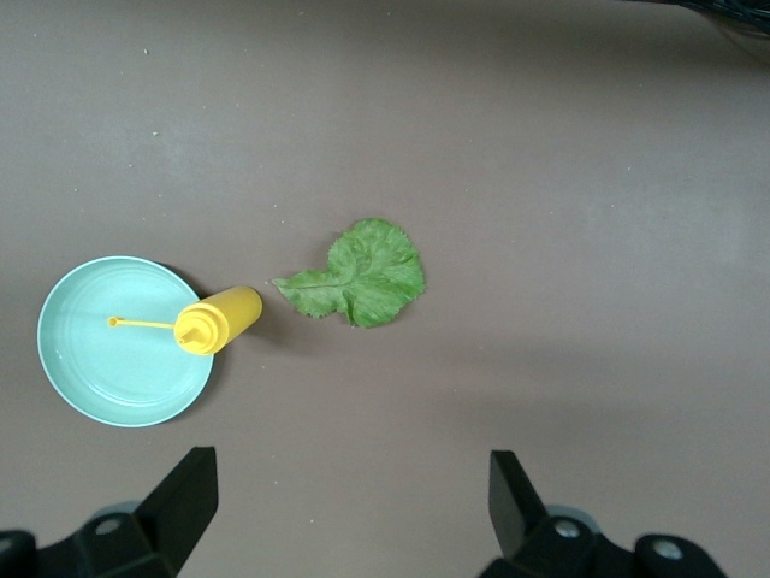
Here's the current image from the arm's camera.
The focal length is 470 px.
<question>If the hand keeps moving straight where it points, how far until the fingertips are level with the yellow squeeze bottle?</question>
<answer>25.3 cm.</answer>
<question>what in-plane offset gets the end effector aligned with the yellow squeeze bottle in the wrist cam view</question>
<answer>Left by 14.2 cm and up by 0.3 cm.</answer>
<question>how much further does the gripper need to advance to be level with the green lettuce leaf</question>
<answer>38.2 cm.</answer>
